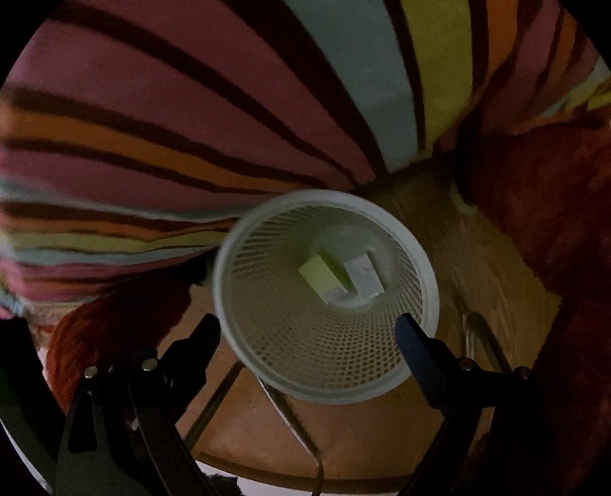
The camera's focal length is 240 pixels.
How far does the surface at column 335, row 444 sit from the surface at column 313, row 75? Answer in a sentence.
The segment joining the surface at column 313, row 75 and the surface at column 335, row 444 has a length of 0.78 m.
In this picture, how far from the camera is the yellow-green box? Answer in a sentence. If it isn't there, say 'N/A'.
In this image, the depth of the yellow-green box is roughly 0.40 m.
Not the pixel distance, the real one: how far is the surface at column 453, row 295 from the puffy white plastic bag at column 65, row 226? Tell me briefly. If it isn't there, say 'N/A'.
N/A
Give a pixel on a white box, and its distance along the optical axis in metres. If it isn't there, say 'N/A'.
column 363, row 277, 0.38 m
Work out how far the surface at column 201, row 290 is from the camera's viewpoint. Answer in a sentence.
From the lens, the surface at column 201, row 290 is about 0.56 m away.
